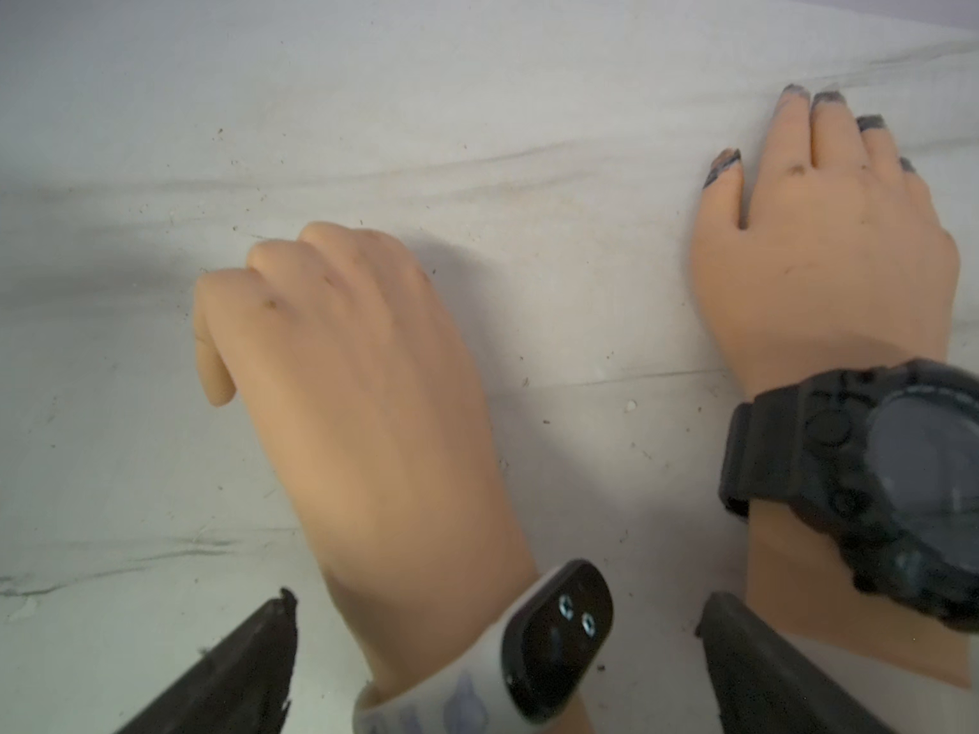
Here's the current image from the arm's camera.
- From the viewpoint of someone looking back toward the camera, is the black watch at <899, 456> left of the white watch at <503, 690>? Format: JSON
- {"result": "yes"}
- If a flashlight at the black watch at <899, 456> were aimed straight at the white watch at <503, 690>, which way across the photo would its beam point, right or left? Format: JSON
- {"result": "left"}
